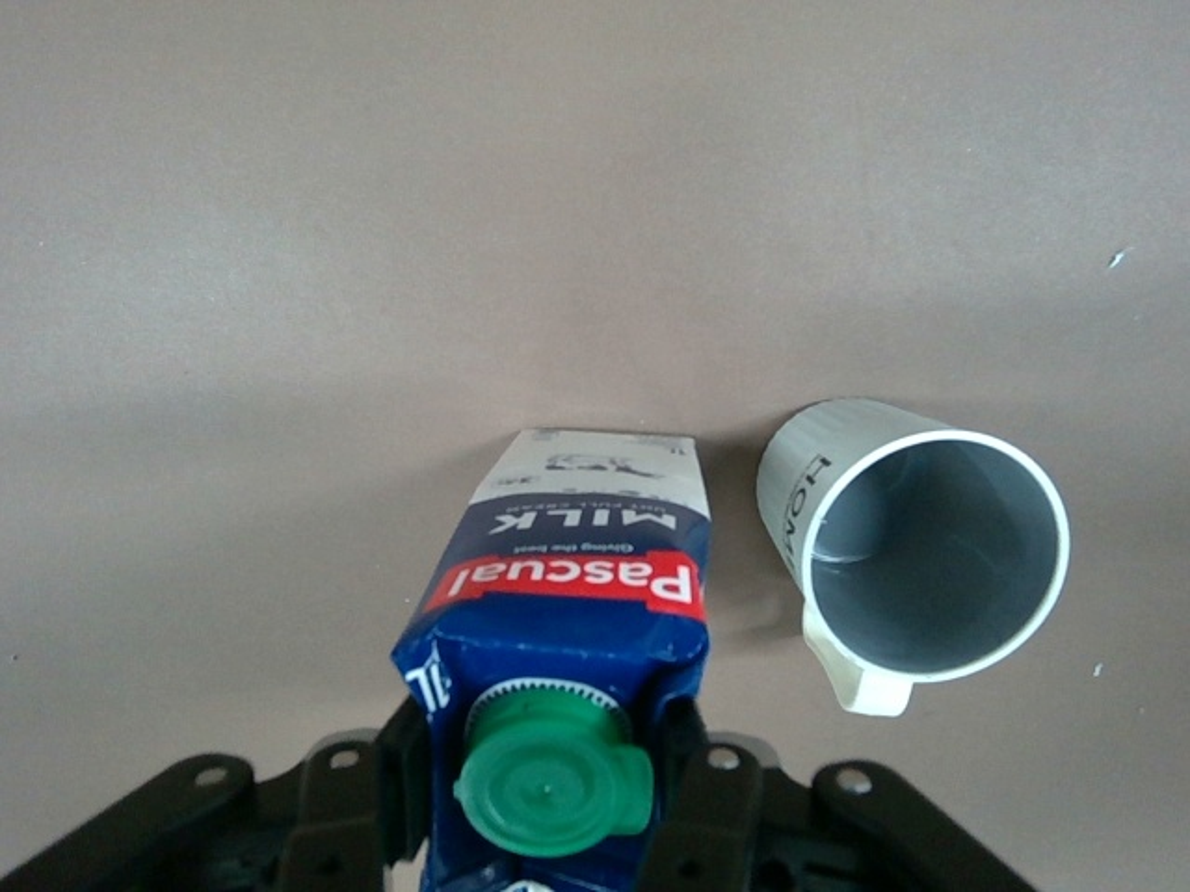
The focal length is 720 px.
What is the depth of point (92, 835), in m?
0.096
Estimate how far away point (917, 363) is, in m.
0.303
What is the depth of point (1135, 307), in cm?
29.6
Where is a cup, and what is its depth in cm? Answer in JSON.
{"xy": [919, 530], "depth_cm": 30.2}
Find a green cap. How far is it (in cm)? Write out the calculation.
Location: (551, 781)
Endpoints: (462, 773), (651, 773)
Size in pixels = 651 - 462 = 189 px
Physical size ≈ 3.4 cm
Distance = focal length × physical size / size in pixels = 720 × 3.4 / 189 = 13.0 cm
